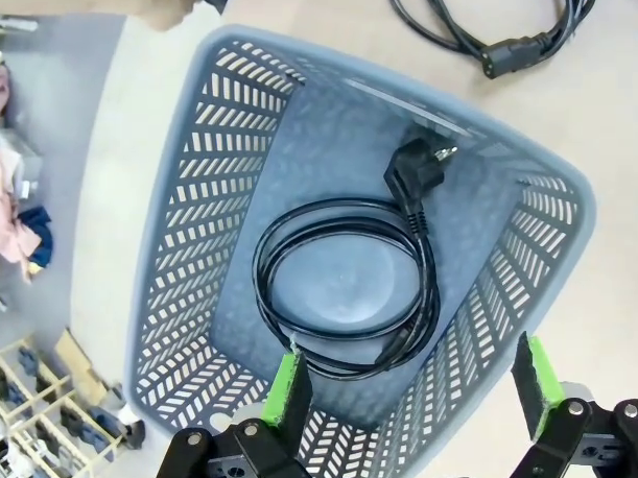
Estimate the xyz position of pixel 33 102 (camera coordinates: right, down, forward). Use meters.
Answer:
(-1.641, -0.795, 1.639)

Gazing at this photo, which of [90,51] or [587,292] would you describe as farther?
[90,51]

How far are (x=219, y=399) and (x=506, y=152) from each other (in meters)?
0.309

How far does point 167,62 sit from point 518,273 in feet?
4.939

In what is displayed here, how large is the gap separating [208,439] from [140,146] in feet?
5.196

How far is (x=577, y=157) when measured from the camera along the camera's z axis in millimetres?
243

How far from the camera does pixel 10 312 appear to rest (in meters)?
2.205

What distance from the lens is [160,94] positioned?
53.08 inches

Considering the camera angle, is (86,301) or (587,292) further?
(86,301)

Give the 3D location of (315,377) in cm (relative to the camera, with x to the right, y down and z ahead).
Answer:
(-0.3, 13.5, 35.2)

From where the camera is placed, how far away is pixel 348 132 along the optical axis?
0.291 metres

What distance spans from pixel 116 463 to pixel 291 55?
9.960 ft

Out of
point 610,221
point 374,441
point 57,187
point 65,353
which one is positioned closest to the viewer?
point 610,221

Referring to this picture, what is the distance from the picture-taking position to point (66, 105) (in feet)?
5.089

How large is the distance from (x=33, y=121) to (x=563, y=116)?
7.840ft

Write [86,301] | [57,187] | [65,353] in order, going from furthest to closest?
[65,353], [86,301], [57,187]

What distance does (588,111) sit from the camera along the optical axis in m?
0.232

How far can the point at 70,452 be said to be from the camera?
165.2cm

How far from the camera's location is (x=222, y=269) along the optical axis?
340 millimetres

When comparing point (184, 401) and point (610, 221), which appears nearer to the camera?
point (610, 221)

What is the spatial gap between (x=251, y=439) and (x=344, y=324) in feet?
0.806

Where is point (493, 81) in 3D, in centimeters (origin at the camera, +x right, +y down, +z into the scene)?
(13.4, -12.1, 25.2)

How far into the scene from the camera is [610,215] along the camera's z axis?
9.57 inches
